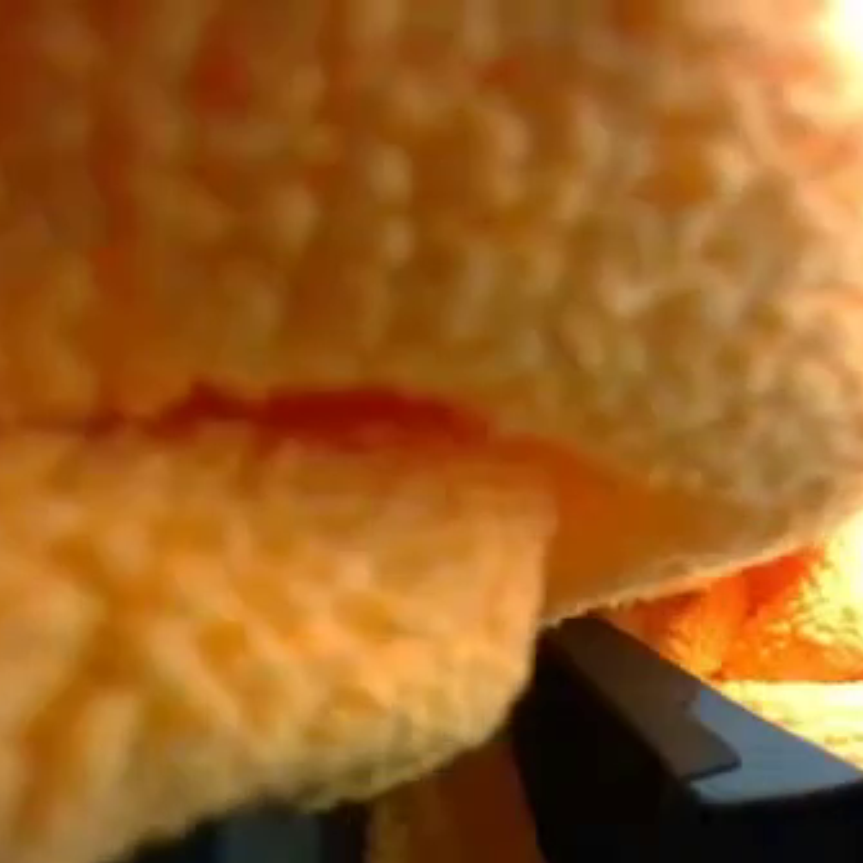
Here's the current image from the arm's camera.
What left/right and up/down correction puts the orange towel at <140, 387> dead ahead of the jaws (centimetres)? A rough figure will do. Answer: Left by 3 centimeters, up by 4 centimeters
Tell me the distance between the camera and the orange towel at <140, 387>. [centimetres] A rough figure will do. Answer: 6 centimeters
